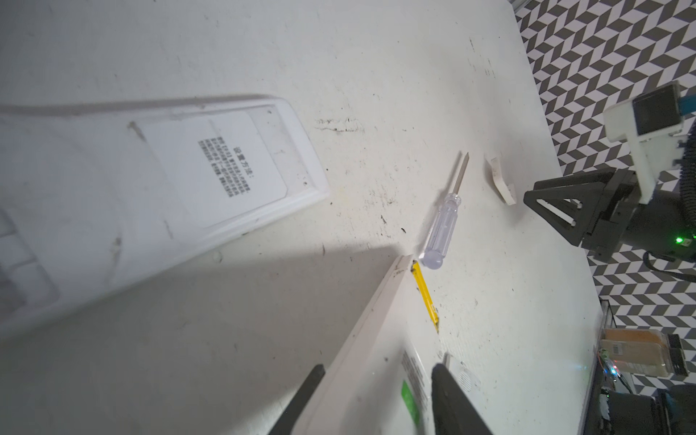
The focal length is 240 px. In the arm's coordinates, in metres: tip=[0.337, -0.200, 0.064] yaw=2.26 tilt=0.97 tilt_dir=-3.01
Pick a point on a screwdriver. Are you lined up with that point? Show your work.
Screwdriver: pixel (443, 228)
Spot straight below the gripper: (318, 362)
Error right in the picture ≈ 0.102 m
Error up in the picture ≈ 0.087 m
Picture right, in the arm's axes = (cos(yaw), sin(yaw)) = (cos(2.26), sin(2.26)) = (-0.636, 0.772)
Picture up, in the arm's axes = (-sin(yaw), cos(yaw)) = (-0.772, -0.636)
Move = error right × picture right + error up × picture up = 0.102 × (-0.636, 0.772) + 0.087 × (-0.772, -0.636) = (-0.132, 0.023) m
New position = tip + move = (0.337, -0.200) + (-0.132, 0.023) = (0.205, -0.177) m
Distance to move = √((-0.132)² + 0.023²) = 0.134 m
Lined up (within 0.02 m)? 0.134 ≥ 0.02, so no
